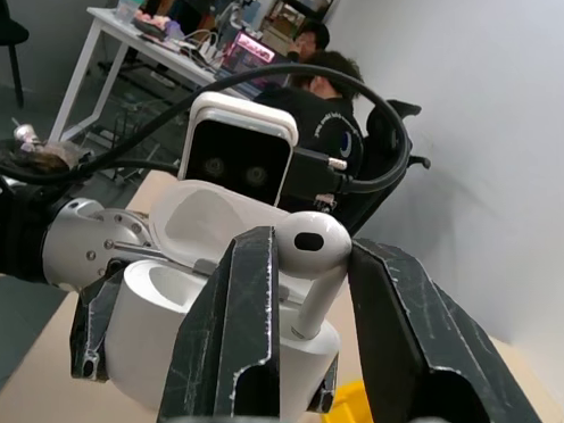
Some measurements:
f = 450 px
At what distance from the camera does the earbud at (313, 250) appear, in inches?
3.9 inches
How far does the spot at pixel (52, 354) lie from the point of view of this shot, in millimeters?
328 millimeters
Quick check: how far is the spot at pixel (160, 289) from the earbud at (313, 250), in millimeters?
55 millimeters
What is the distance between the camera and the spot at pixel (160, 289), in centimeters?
13.1 centimeters
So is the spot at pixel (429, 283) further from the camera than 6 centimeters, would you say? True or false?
True
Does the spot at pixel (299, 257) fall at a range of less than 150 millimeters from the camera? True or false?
True
